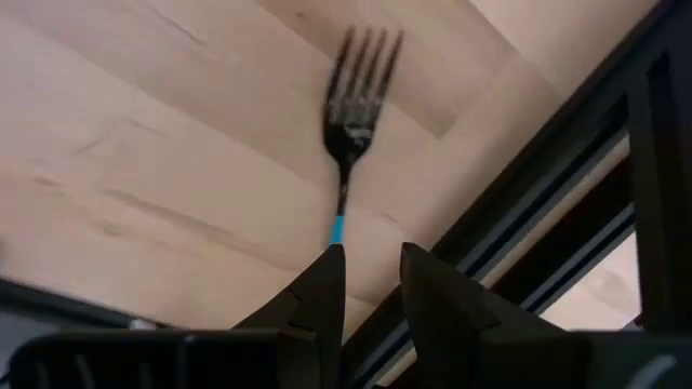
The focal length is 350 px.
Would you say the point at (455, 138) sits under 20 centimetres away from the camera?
yes
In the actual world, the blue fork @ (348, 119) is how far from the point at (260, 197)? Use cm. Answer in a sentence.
Measured point to point, the blue fork @ (348, 119) and the point at (260, 197) are 4.8 centimetres apart.
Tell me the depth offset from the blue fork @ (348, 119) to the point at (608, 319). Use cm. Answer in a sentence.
The distance from the camera to the point at (608, 319) exceeds that to the blue fork @ (348, 119) by 10.1 centimetres.
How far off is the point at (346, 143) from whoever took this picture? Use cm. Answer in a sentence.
As far as I can tell, the point at (346, 143) is 13.7 centimetres from the camera.
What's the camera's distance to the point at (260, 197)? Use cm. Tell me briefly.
The point at (260, 197) is at a depth of 14.4 centimetres.
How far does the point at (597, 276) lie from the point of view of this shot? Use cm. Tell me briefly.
The point at (597, 276) is at a depth of 20.7 centimetres.
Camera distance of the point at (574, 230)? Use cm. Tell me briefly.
The point at (574, 230) is at a depth of 16.6 centimetres.
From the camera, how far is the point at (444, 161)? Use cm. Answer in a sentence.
From the viewpoint of this photo, the point at (444, 161) is 15.1 centimetres away.
